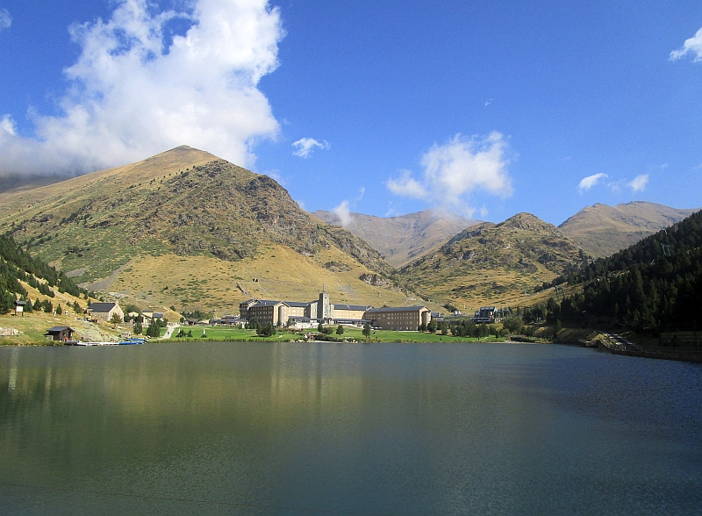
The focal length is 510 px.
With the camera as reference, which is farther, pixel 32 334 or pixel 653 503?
pixel 32 334

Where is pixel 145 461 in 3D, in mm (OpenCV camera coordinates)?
(-8085, 7981, 20031)

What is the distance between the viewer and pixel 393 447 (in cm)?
2275

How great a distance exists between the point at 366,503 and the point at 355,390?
22.1 m

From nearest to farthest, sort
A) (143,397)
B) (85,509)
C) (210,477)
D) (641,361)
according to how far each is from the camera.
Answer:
(85,509) < (210,477) < (143,397) < (641,361)

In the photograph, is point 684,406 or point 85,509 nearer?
point 85,509

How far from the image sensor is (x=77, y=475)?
60.2 ft

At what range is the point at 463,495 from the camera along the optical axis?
1759 cm

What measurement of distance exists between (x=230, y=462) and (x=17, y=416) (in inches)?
571

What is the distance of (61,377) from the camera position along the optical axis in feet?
134

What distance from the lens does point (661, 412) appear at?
31.4 metres

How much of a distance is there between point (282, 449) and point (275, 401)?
11223mm

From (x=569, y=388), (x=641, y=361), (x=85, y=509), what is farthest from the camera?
(x=641, y=361)

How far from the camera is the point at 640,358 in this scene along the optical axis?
69.2m

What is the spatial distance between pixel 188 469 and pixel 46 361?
136 feet

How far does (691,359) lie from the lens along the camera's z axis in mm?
62719

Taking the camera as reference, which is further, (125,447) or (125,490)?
(125,447)

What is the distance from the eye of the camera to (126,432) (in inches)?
945

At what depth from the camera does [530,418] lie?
29406 mm

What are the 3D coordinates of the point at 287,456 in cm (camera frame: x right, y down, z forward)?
(-262, 819, 2102)

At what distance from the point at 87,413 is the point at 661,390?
3991cm

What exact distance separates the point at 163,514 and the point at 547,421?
2135cm

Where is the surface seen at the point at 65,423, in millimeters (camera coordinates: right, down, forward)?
(-14338, 8304, 25594)
